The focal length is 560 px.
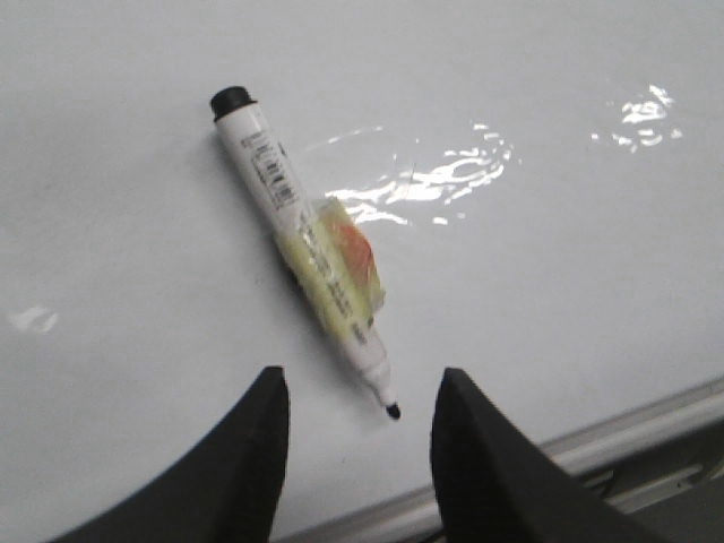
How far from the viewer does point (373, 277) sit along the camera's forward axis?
20.5 centimetres

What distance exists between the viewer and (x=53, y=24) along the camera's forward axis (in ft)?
0.593

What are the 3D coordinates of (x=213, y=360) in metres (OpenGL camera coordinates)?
(-0.055, -0.041, -0.207)

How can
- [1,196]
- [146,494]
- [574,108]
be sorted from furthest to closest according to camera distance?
[574,108] > [1,196] > [146,494]

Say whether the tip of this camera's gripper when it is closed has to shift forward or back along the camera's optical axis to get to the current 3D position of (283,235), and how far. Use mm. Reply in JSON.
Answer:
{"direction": "forward", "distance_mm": 62}

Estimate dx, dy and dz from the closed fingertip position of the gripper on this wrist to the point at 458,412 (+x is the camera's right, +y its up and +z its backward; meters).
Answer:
(0.017, 0.005, 0.021)

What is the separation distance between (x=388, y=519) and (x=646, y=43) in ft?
0.697

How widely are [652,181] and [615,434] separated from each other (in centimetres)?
10.7

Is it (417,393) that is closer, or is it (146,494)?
(146,494)

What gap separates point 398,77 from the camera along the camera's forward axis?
0.661ft

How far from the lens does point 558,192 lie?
217mm

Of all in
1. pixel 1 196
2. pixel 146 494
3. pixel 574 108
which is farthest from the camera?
pixel 574 108

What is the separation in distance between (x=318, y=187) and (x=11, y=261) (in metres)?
0.106

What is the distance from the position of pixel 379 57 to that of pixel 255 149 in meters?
0.062

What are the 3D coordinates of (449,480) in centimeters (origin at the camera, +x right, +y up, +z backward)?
(1.6, -4.2, -10.1)

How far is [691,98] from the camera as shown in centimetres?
22.1

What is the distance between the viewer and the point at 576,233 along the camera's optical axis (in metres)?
0.221

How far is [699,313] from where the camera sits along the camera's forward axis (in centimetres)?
23.5

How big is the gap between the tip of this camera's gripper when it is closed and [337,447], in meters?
0.113

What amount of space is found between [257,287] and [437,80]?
10.0 cm

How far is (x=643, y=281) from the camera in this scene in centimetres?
22.9

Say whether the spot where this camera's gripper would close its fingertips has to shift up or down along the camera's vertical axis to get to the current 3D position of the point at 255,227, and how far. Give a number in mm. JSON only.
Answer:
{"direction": "up", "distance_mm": 41}

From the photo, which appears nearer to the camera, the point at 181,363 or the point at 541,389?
the point at 181,363

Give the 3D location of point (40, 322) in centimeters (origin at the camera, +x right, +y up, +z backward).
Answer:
(-11.2, -2.6, -19.5)

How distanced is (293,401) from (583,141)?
0.149 meters

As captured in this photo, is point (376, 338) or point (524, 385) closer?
point (376, 338)

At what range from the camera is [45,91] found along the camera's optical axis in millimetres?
184
